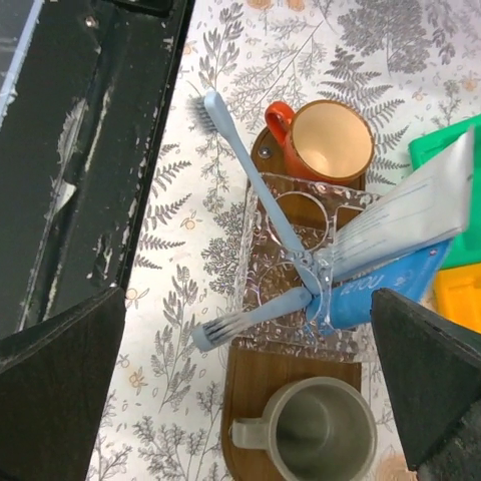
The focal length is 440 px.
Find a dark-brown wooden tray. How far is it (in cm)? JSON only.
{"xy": [262, 386], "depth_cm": 30.7}
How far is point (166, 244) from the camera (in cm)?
35.2
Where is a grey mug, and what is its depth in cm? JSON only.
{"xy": [319, 433], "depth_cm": 29.7}
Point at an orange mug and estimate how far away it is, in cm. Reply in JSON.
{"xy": [332, 142], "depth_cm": 31.9}
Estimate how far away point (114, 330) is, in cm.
13.9
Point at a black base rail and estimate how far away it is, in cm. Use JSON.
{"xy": [71, 150], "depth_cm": 35.7}
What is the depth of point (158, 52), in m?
0.400
